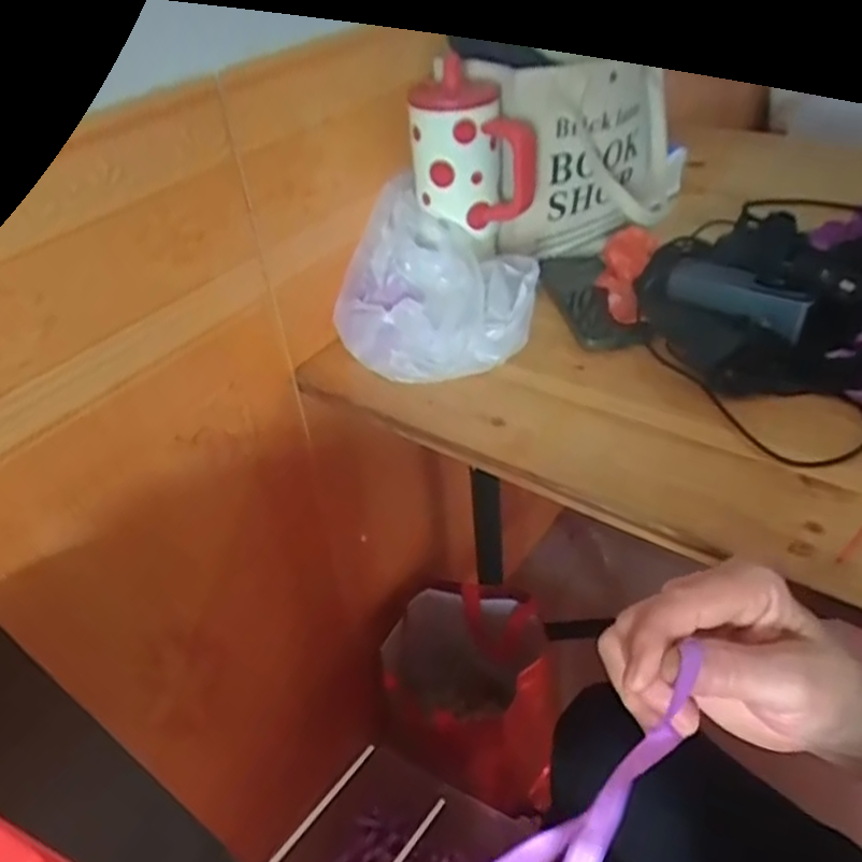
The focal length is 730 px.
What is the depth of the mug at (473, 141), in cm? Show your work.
Edges: (460, 58), (461, 228)
Physical span ≈ 16.4 cm
Span in pixels = sqrt((461 - 460)^2 + (228 - 58)^2) = 170 px
Distance from the camera = focal length * physical span / span in pixels = 730 * 16.4 / 170 = 70.4 cm
